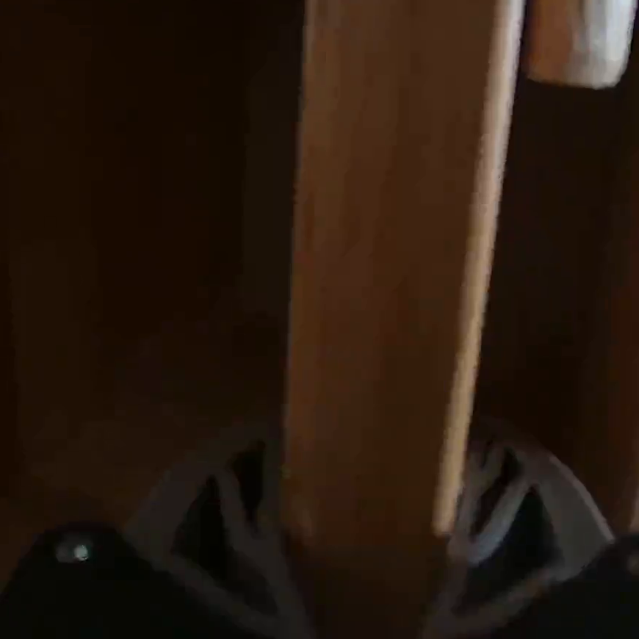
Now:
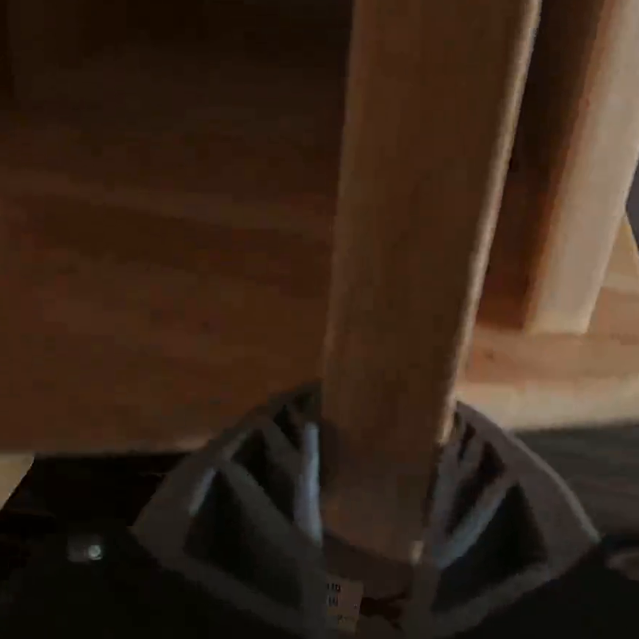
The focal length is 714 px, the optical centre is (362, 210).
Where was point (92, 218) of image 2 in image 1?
out of view
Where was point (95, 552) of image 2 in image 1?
on the gripper
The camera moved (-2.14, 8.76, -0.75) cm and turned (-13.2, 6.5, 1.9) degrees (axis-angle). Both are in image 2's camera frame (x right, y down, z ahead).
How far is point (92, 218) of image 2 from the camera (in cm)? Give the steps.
Same point in image 1: out of view, so can't triangulate
Depth ~ 18.4 cm
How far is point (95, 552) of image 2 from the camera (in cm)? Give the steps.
Same point in image 1: it moves with the camera, so can't triangulate
Depth ~ 7.7 cm
